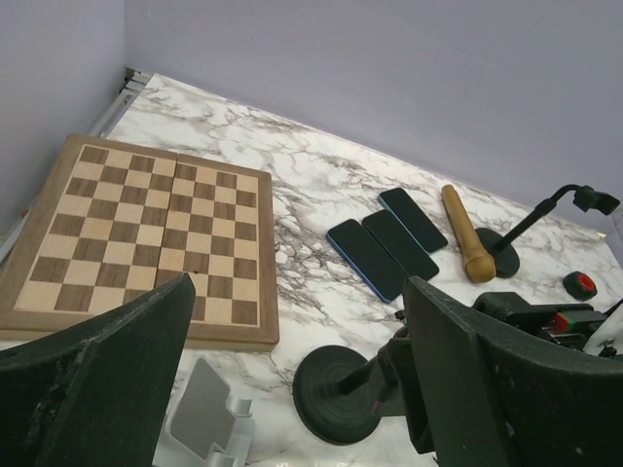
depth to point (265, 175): 60.7 cm
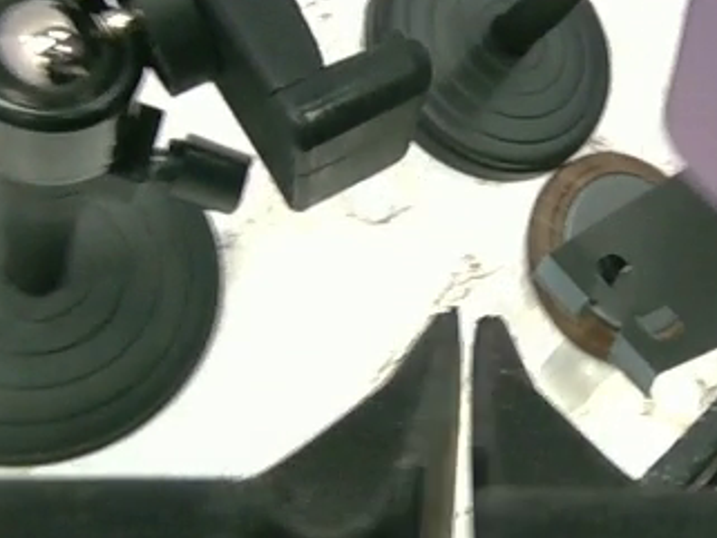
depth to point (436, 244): 34.5 cm
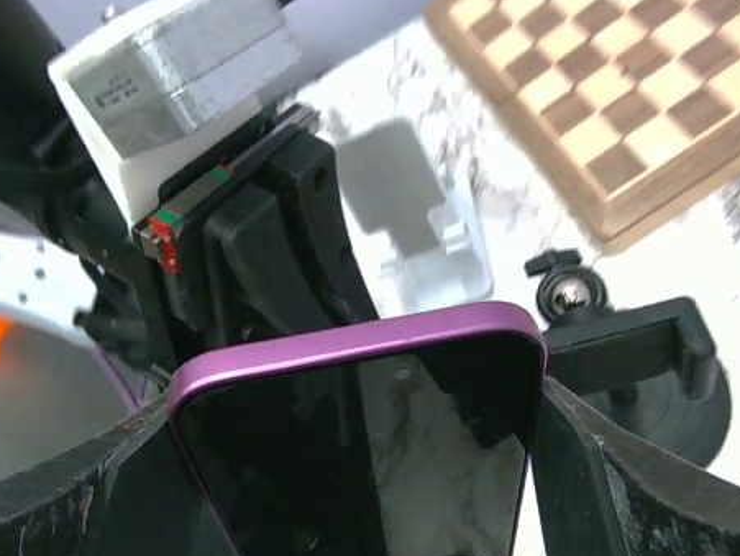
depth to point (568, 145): 44.3 cm
